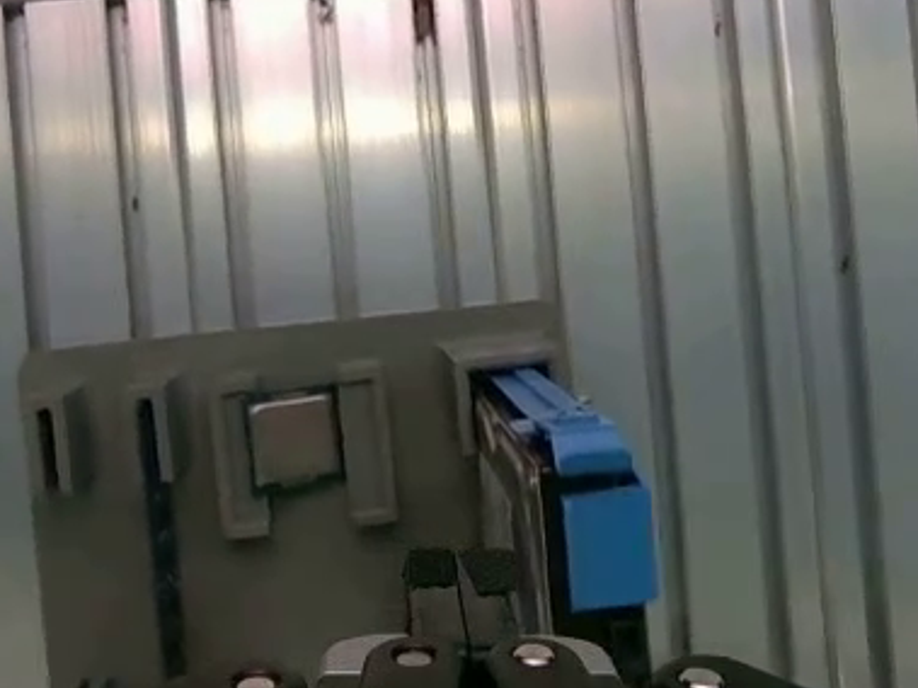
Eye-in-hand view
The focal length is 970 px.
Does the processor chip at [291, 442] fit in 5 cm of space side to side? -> Yes.
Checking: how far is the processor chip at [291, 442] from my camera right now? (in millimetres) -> 355 mm.
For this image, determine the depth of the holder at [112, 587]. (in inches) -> 14.2 in.
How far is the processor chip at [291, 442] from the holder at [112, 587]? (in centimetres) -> 8.9 cm.
